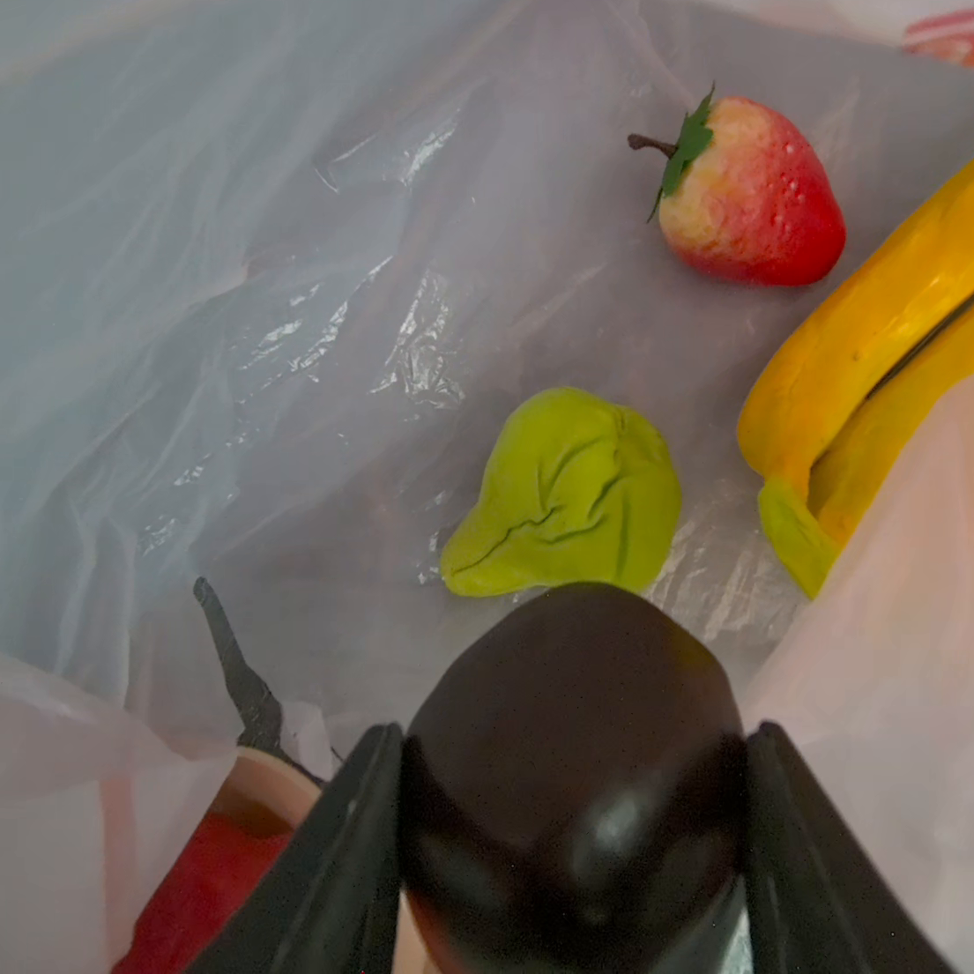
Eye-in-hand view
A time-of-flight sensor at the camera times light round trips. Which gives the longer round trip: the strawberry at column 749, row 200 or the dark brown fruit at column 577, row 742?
the strawberry

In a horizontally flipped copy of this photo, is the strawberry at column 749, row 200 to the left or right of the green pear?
left

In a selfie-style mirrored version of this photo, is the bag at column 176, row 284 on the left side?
no

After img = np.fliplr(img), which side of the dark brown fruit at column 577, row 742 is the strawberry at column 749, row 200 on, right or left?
left

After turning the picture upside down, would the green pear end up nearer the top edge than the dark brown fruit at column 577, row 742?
no

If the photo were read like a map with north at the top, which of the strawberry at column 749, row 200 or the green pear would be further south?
the green pear

